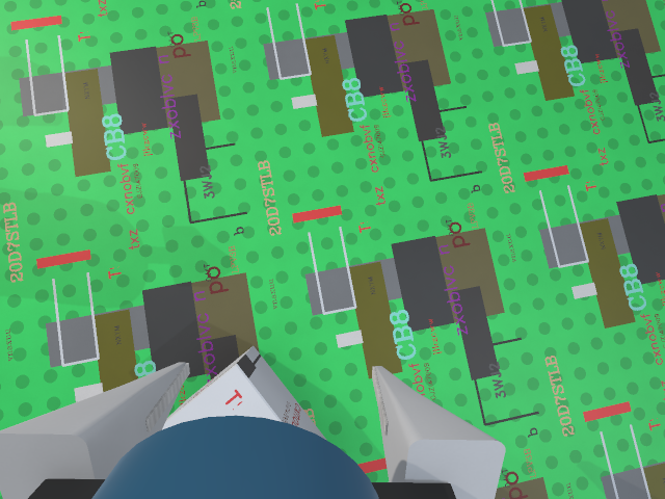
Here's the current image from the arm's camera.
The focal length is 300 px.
> Give the depth of the spot at (530, 244) relative to the camera. I need it in cm.
23.3
> camera to the spot at (547, 137) distance pls
I need it in cm.
24.2
> So how far away from us is the spot at (611, 295) in this picture in cm?
23.2
> I want to know how far the spot at (587, 86) is from the camera. I need it in cm.
24.8
> Please tell me the depth of the spot at (274, 184) as seen from the camera. I need it in cm.
22.8
> How far away from the viewer does the spot at (189, 231) sit in cm?
22.2
> The spot at (319, 282) — depth in cm?
22.3
